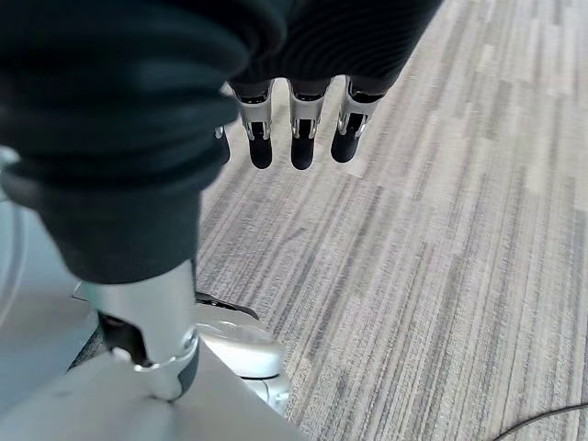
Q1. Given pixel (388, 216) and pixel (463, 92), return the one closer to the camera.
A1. Pixel (388, 216), by the look of it.

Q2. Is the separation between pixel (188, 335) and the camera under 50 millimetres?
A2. No.

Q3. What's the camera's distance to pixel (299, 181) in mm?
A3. 613 millimetres.

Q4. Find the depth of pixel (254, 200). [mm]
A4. I'd estimate 593 millimetres.

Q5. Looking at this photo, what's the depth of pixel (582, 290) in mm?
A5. Around 532 millimetres.

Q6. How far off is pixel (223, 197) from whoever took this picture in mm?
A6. Roughly 595 millimetres from the viewpoint.

